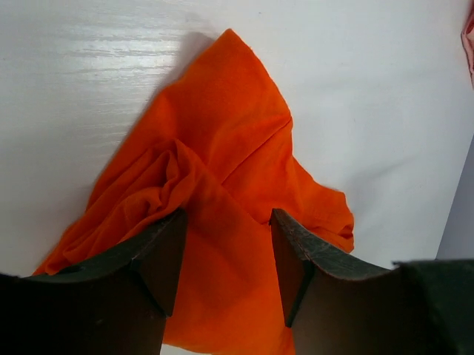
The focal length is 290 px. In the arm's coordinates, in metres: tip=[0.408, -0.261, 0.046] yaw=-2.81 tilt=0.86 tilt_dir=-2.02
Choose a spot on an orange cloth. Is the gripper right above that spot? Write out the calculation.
Orange cloth: pixel (208, 151)
Going straight down, the gripper lands at: (226, 212)
Gap right in the picture ~ -0.003 m
Gap up in the picture ~ 0.031 m
Picture right, in the arm's axes = (cos(yaw), sin(yaw)) = (cos(-2.81), sin(-2.81)) = (-0.946, -0.326)
Picture up, in the arm's axes = (-sin(yaw), cos(yaw)) = (0.326, -0.946)
Move = gap right * picture right + gap up * picture up = -0.003 * (-0.946, -0.326) + 0.031 * (0.326, -0.946) = (0.013, -0.028) m
Goal = tip + move = (0.408, -0.261) + (0.013, -0.028) = (0.421, -0.289) m
Length of the move = sqrt(0.013**2 + (-0.028)**2) = 0.031 m
Lined up (within 0.02 m)? 0.031 >= 0.02, so no
